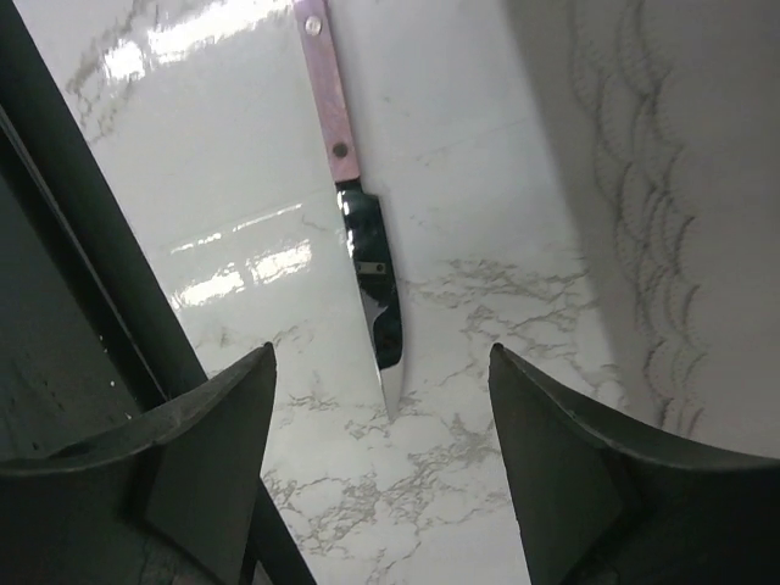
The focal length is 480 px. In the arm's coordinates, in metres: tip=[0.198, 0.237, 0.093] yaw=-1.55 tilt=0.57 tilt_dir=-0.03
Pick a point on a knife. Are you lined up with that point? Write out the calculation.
Knife: pixel (361, 210)
Going straight down, the gripper lands at: (377, 291)
Offset right in the image ≈ -0.007 m
Offset up in the image ≈ 0.037 m
Image right, in the arm's axes = (cos(yaw), sin(yaw)) = (cos(-1.55), sin(-1.55)) = (0.021, -1.000)
Image up, in the arm's axes = (-sin(yaw), cos(yaw)) = (1.000, 0.021)
Move = offset right × image right + offset up × image up = -0.007 × (0.021, -1.000) + 0.037 × (1.000, 0.021) = (0.037, 0.008) m
New position = tip + move = (0.198, 0.237) + (0.037, 0.008) = (0.235, 0.245) m
Length of the move = √(0.037² + 0.008²) = 0.038 m
Lined up (within 0.02 m)? 0.038 ≥ 0.02, so no
